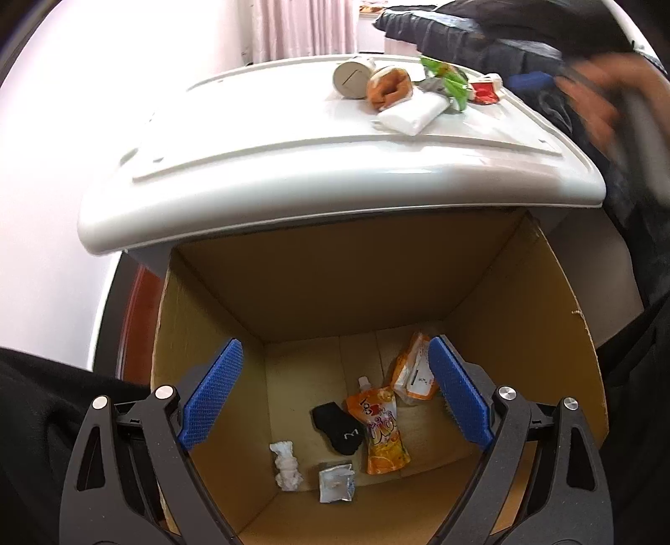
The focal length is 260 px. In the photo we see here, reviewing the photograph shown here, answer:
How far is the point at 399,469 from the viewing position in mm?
322

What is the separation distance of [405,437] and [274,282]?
0.325m

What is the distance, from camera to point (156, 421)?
0.053 metres

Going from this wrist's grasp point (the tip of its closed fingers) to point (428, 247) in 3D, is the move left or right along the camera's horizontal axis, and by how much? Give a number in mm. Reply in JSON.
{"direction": "right", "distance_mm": 91}

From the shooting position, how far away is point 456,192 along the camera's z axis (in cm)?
16.0

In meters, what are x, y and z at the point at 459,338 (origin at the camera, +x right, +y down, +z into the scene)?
(0.214, 0.115, 0.405)

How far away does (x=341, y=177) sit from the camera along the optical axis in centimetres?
15.6

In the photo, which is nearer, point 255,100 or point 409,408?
point 255,100

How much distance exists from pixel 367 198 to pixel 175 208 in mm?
130

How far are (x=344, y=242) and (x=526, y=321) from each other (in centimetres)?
22.6

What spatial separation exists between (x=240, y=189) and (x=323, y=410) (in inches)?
13.61

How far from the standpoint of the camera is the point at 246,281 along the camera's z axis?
0.254 m

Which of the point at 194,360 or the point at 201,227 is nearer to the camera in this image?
the point at 201,227

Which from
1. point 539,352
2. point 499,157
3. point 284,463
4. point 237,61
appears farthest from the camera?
point 237,61

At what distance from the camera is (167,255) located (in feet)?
0.679

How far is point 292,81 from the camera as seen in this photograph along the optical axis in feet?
0.973

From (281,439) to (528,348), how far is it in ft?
1.267

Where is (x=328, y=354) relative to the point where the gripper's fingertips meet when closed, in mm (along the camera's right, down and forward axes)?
(-13, 106, 300)

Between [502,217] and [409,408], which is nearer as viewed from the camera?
[502,217]

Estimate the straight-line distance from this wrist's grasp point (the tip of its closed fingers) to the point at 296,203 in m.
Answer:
0.085

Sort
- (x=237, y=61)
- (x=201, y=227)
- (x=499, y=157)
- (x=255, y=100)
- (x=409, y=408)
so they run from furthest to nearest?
(x=237, y=61), (x=409, y=408), (x=255, y=100), (x=499, y=157), (x=201, y=227)

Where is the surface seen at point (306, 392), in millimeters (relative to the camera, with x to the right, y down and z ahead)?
(-50, 200, 397)

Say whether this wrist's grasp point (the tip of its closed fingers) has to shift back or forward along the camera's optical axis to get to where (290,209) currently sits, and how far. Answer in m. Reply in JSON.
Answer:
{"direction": "forward", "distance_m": 0.025}

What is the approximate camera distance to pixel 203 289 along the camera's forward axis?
24.6 centimetres

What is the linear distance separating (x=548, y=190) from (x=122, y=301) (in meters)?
0.791

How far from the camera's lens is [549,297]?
193 mm

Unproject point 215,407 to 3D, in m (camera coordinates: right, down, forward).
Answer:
(-0.045, 0.050, 0.079)
